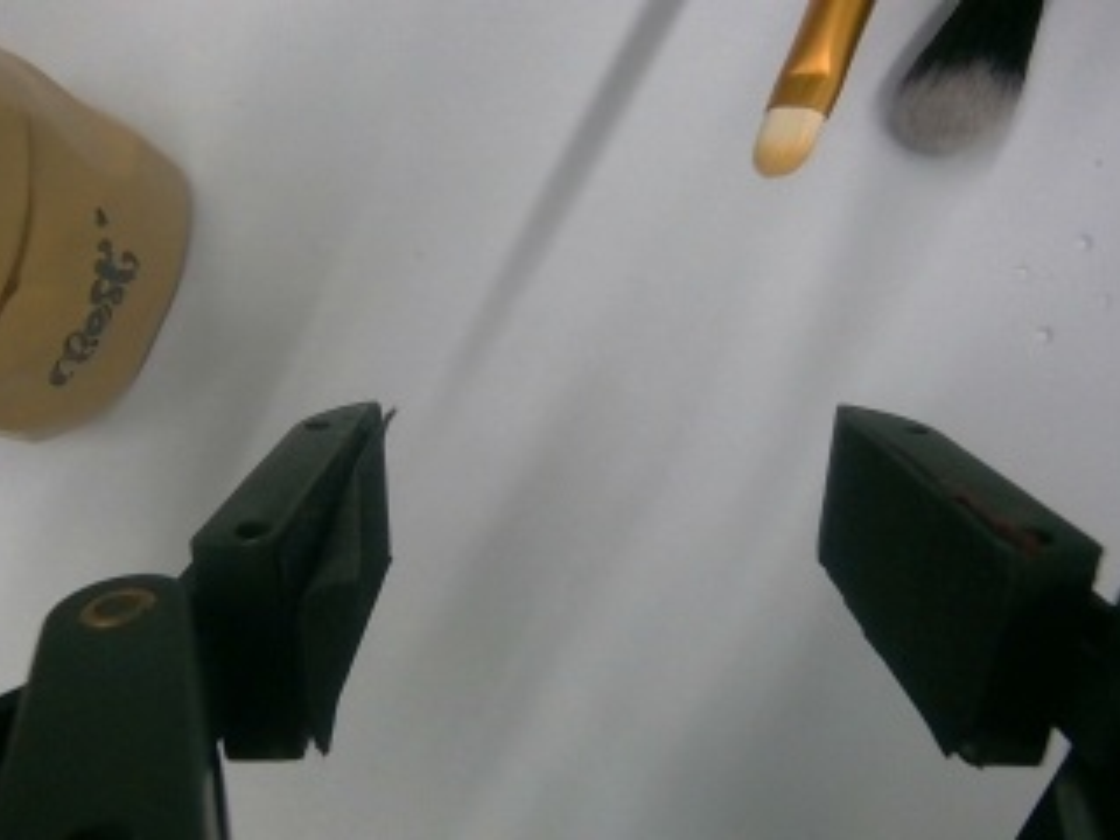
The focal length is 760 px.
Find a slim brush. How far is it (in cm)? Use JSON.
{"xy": [964, 78], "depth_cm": 16.0}
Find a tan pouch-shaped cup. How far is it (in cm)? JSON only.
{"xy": [19, 306], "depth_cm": 14.0}
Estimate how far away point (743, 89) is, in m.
0.178
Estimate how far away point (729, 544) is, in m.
0.188
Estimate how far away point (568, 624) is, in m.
0.192
